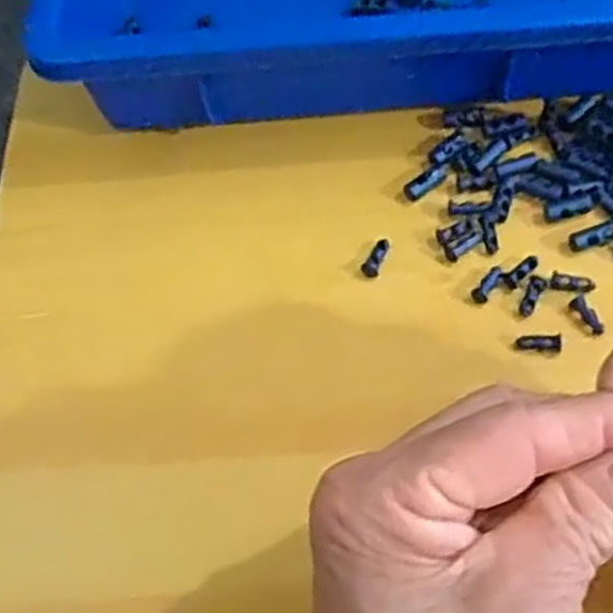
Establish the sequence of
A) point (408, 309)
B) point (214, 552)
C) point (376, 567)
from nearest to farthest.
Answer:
1. point (376, 567)
2. point (214, 552)
3. point (408, 309)

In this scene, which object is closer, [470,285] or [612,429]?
[612,429]

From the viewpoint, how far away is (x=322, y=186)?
351 mm

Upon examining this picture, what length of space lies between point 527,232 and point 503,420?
0.491 feet

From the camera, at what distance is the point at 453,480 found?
189 millimetres

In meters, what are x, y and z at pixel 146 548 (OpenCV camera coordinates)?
(-0.053, 0.081, 0.286)

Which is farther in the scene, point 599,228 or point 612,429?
point 599,228

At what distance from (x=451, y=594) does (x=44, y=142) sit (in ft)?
0.90

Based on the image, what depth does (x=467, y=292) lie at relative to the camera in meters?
0.32

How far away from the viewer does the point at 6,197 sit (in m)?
0.36

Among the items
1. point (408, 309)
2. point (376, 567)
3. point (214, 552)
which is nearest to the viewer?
point (376, 567)

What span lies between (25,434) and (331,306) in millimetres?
120

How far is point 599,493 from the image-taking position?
0.20 m

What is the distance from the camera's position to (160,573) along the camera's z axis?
0.28m

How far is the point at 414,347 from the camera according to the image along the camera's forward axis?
1.023 ft

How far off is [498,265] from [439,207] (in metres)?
0.04

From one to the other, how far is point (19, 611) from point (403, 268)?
0.590 ft

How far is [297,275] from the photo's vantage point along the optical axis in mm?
330

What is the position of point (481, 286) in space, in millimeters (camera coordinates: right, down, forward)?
(68, -8, 315)

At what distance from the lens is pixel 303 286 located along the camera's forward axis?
32.8 centimetres

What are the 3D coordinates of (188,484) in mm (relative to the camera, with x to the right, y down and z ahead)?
(-41, 62, 296)

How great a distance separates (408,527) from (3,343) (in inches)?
7.84

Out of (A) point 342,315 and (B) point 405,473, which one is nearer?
(B) point 405,473
